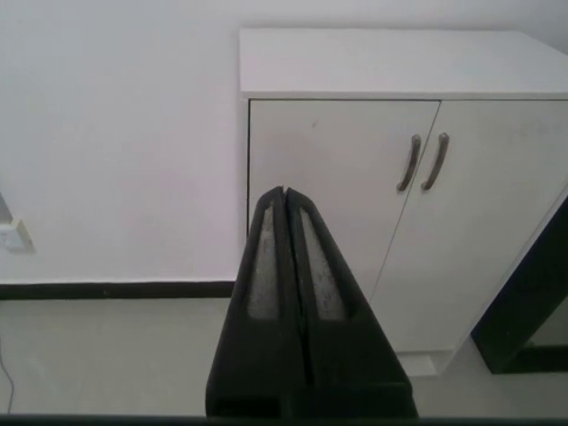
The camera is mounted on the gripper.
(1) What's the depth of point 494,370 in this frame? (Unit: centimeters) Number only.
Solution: 113.2
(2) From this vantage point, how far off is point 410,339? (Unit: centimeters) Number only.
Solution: 99.5
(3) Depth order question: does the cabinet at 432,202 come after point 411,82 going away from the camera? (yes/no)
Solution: Yes
